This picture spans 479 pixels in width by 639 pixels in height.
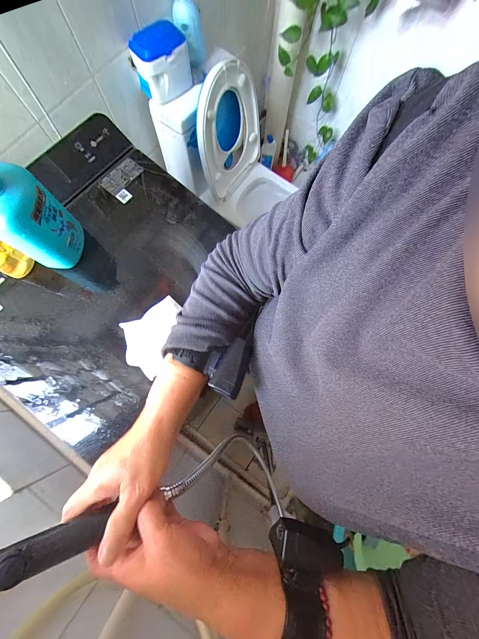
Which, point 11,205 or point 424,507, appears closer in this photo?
point 424,507

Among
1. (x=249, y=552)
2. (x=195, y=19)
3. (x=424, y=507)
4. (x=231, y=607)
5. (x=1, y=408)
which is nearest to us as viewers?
(x=424, y=507)

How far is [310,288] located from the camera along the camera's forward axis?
0.23 metres

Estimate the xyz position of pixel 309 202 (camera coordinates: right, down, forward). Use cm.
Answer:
(5.7, -9.6, 20.3)

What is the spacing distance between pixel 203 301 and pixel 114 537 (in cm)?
24.1

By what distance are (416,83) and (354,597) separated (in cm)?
42.1

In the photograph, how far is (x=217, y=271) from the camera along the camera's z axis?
12.04 inches

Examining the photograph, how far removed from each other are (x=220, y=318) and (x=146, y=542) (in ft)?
0.73

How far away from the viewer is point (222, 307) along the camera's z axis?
0.30 metres

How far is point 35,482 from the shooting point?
465mm

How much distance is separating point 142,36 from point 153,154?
1.073ft

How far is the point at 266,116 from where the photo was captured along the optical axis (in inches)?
57.07

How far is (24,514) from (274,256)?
55.5 centimetres

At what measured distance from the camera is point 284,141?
144.2 cm

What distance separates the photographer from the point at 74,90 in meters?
0.69

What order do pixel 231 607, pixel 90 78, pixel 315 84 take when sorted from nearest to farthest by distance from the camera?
pixel 231 607 → pixel 90 78 → pixel 315 84

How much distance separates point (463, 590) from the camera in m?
0.18

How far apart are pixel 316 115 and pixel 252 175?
49.5 cm

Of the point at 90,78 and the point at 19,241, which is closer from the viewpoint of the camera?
the point at 19,241

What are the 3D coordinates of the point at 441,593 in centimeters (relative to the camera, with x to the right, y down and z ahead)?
(15.6, 21.1, 19.1)

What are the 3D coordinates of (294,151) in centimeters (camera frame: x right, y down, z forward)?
(33.6, -102.3, 151.4)

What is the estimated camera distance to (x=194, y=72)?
0.84 metres
